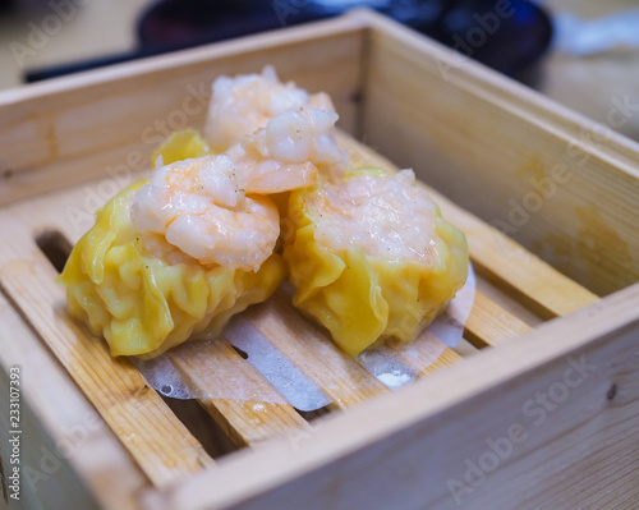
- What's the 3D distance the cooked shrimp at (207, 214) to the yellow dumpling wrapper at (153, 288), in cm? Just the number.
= 2.2
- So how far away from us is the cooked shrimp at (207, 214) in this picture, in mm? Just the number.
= 259
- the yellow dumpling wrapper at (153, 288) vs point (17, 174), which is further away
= point (17, 174)
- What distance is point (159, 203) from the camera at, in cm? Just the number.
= 25.8
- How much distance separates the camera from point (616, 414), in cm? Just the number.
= 26.1
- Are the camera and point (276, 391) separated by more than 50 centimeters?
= no
